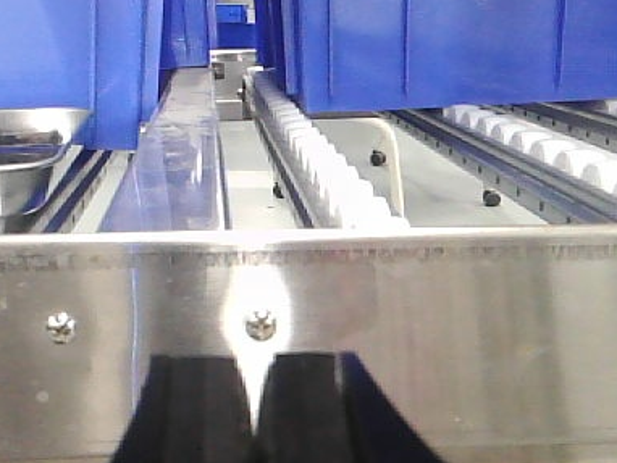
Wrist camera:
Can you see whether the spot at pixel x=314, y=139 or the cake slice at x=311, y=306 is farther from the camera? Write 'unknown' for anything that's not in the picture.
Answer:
unknown
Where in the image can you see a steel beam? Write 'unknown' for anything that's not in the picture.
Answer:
x=567, y=315
